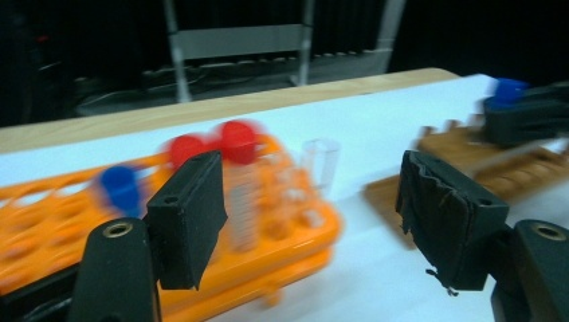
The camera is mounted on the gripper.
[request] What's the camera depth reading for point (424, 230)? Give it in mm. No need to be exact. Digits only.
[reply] 84
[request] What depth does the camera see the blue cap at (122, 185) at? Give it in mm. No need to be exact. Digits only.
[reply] 105
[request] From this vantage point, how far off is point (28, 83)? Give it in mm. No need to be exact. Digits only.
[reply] 1084
